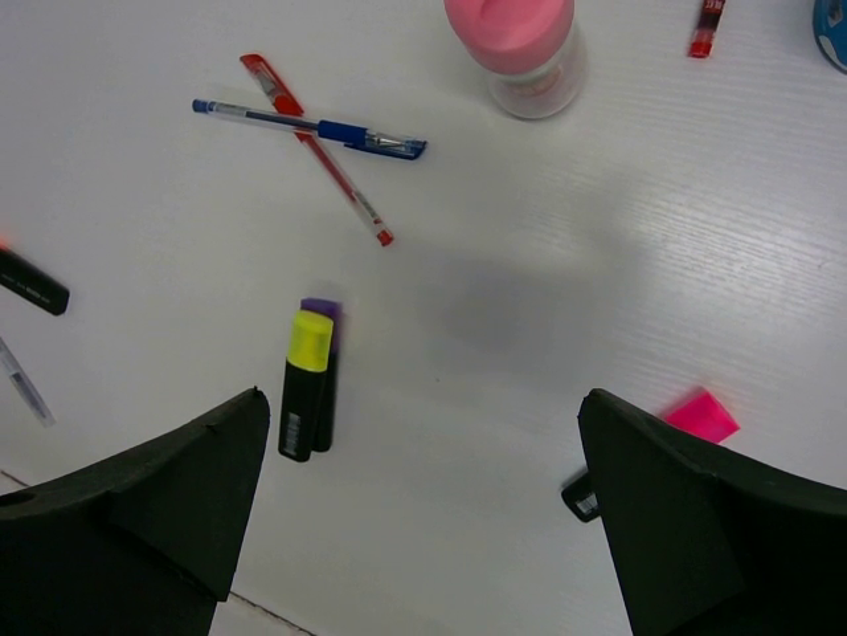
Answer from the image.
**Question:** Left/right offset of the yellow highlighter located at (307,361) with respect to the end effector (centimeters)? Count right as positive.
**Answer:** -7.3

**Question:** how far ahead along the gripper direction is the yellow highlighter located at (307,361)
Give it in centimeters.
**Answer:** 11.3

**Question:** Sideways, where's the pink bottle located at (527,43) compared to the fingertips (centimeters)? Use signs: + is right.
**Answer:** 3.5

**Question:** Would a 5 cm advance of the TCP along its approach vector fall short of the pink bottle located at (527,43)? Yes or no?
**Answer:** yes

